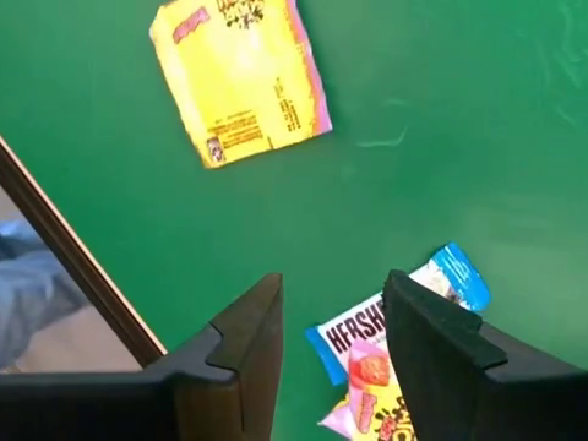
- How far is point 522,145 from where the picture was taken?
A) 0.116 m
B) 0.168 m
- B
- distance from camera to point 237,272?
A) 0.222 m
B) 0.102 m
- A
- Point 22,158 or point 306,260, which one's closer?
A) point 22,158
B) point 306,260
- B
